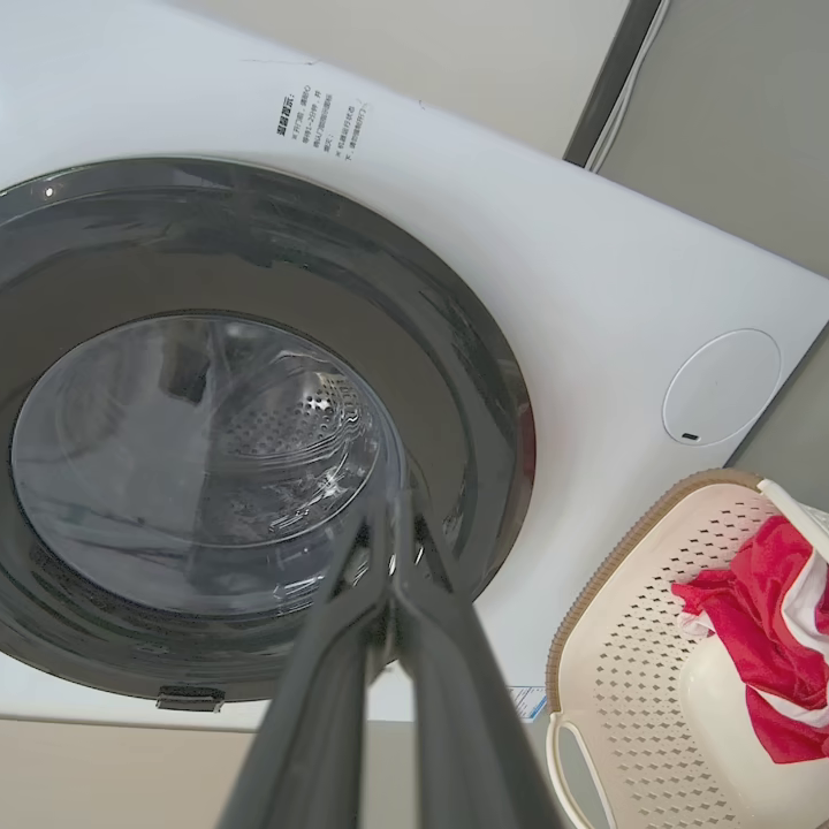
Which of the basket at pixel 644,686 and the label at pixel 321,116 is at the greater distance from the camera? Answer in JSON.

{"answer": "basket"}

